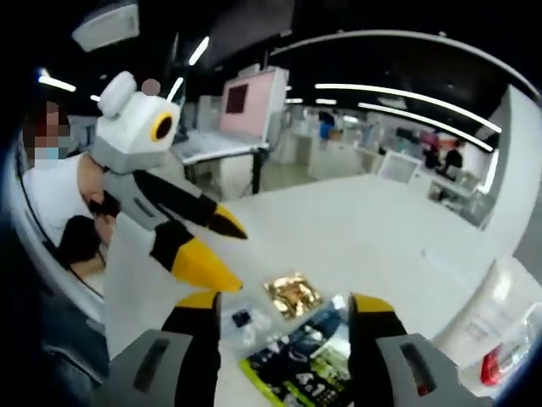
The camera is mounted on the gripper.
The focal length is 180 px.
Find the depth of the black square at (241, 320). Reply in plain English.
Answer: The distance from the camera to the black square at (241, 320) comes out to 0.186 m.
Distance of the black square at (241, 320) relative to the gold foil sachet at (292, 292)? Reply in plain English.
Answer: The distance separating the gold foil sachet at (292, 292) and the black square at (241, 320) is roughly 0.082 m.
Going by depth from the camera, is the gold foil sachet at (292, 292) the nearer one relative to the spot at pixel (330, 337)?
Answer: no
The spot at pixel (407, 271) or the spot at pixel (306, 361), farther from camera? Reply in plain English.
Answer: Of the spot at pixel (407, 271) and the spot at pixel (306, 361), the more distant from the viewpoint is the spot at pixel (407, 271).
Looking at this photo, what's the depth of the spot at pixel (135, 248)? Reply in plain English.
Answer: The distance between the lens and the spot at pixel (135, 248) is 0.256 m.
